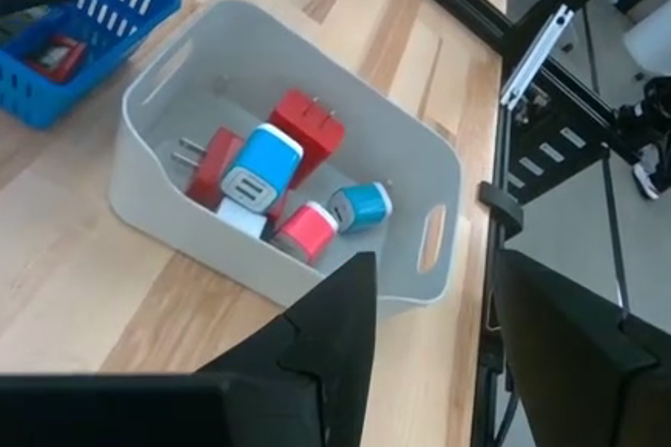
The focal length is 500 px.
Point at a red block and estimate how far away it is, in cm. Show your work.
Location: (306, 120)
Edges: (273, 109), (321, 161)
Apparent size = √((321 - 273)² + (161 - 109)²) = 71 px
True size ≈ 4.5 cm
Depth = focal length · true size / apparent size = 500 · 4.5 / 71 = 31.7 cm
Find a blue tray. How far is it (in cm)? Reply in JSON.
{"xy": [113, 16], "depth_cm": 32.4}
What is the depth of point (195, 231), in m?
0.265
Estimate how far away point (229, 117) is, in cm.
35.8
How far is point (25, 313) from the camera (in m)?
0.232
